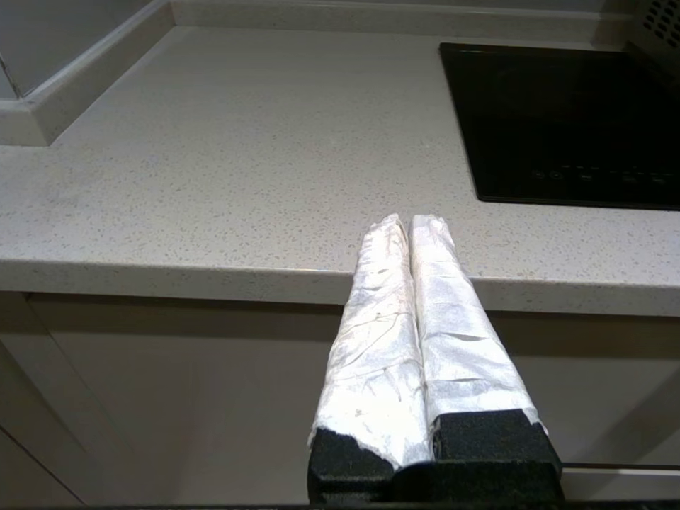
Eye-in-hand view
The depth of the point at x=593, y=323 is 455 mm.
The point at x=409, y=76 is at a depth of 687 mm.
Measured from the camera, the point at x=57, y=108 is 553 mm away.
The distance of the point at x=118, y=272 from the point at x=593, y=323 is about 458 mm.
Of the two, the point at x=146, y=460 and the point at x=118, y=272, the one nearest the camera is the point at x=118, y=272.
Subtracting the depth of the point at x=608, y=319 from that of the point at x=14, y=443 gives 224 mm.
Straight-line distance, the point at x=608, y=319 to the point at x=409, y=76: 441 mm.
